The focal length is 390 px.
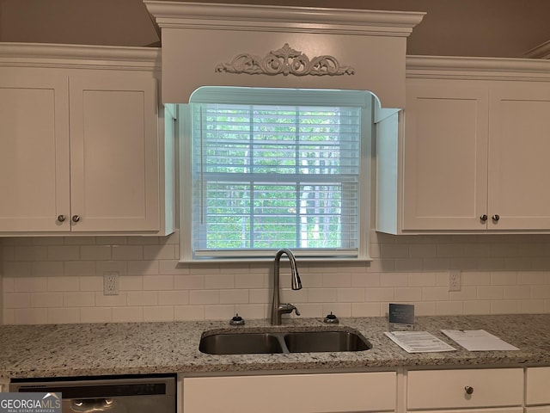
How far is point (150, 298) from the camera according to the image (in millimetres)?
2176

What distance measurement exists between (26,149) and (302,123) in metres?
1.42

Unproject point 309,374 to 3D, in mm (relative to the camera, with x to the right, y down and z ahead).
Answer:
(147, 708, 1650)

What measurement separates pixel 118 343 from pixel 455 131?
1948 mm

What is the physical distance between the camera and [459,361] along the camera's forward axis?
168 centimetres

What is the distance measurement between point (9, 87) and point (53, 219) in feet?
2.10

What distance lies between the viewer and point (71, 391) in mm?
1549

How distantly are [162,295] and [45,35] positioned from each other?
1567mm

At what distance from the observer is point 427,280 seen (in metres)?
2.31

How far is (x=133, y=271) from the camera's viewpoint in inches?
85.4

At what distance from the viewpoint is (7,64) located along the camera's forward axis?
1.80 m

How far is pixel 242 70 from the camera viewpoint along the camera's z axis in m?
1.80

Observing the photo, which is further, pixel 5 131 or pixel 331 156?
pixel 331 156

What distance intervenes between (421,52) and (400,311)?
1510 millimetres

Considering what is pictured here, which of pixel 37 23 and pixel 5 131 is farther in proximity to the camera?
pixel 37 23

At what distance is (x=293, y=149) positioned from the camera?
2.29 m

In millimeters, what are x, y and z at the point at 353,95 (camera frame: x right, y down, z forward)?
(460, -646, 2291)

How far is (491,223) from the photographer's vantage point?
2018 mm

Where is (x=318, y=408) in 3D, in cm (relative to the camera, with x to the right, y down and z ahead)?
(18, 85, 165)

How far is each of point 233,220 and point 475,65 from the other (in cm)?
152

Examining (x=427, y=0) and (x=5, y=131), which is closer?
(x=5, y=131)
